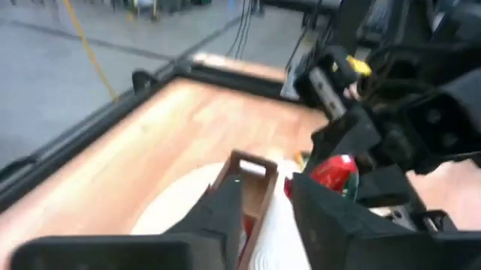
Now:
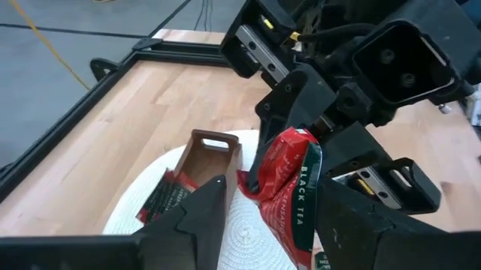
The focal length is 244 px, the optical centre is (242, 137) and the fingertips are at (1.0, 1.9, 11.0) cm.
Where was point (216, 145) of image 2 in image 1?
[252, 168]
